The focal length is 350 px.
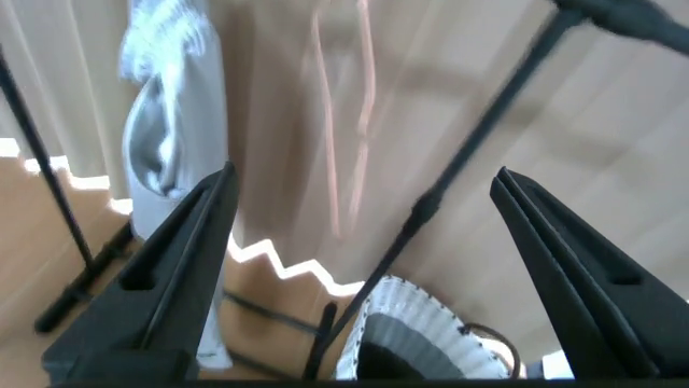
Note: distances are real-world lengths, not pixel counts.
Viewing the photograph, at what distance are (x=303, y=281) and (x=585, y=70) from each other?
3.059ft

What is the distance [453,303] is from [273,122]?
0.829 metres

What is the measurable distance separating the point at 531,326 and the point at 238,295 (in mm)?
956

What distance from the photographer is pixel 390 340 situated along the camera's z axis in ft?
3.038

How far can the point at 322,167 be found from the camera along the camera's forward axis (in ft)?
2.704

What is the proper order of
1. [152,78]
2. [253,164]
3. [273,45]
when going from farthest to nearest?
[253,164] > [273,45] > [152,78]

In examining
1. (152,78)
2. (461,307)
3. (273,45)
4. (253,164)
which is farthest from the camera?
(461,307)

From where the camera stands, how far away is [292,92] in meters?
0.692

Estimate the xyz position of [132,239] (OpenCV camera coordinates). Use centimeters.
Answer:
(-65.1, 14.1, 109.0)

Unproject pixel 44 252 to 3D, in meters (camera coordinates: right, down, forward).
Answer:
(-0.852, 0.167, 0.999)

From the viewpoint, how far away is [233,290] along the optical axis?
1.089 meters

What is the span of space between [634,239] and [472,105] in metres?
0.539

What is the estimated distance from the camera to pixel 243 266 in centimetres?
113.7

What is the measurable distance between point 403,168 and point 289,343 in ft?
2.084

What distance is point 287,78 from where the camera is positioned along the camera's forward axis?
67.0 centimetres

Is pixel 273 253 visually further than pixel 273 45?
Yes

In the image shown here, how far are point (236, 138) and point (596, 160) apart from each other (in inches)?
29.97

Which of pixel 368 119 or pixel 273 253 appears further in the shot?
pixel 273 253

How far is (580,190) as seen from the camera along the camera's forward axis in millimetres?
737

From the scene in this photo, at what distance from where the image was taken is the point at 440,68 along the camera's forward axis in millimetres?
597

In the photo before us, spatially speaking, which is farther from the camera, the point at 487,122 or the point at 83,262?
the point at 83,262

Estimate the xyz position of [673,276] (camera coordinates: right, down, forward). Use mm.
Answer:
(797, 198, 843)

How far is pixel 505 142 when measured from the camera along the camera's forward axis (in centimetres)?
68.5
